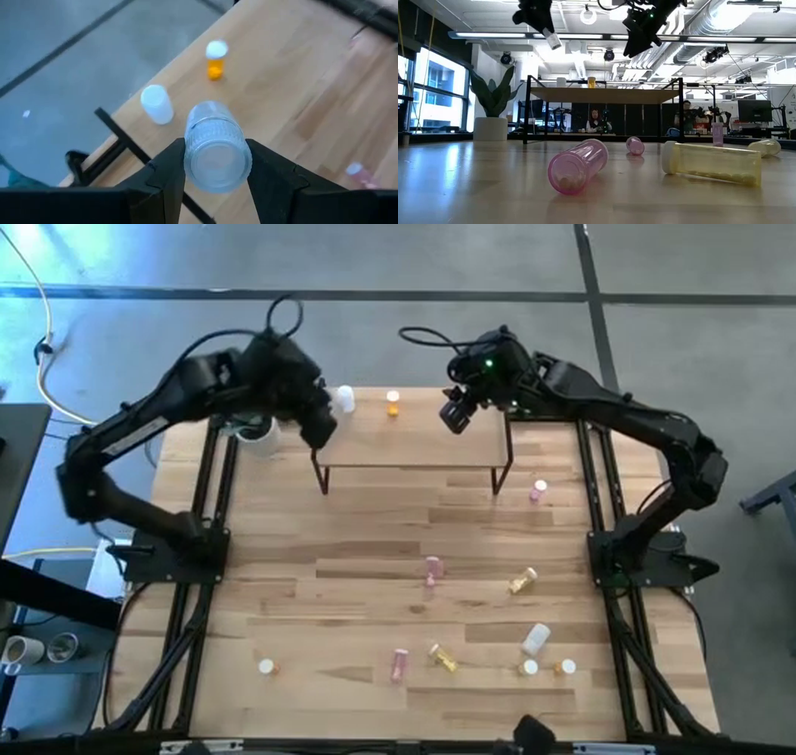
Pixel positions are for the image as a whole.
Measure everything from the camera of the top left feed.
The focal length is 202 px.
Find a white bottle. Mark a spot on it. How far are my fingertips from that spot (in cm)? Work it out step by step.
Where the fingertips would meet: pixel (218, 148), depth ~ 11.0 cm
White bottle: pixel (157, 105), depth ~ 23.3 cm
Forward = object depth - fingertip depth = 23.3 - 11.0 = 12.3 cm
Right of the fingertips ~ -5.9 cm
Down from the fingertips ~ -2.9 cm
Distance = sqrt(forward**2 + right**2 + down**2) = sqrt(12.3**2 + (-5.9)**2 + (-2.9)**2) = 13.9 cm
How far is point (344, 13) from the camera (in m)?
0.550
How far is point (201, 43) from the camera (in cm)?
33.8
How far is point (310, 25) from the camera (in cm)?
34.8
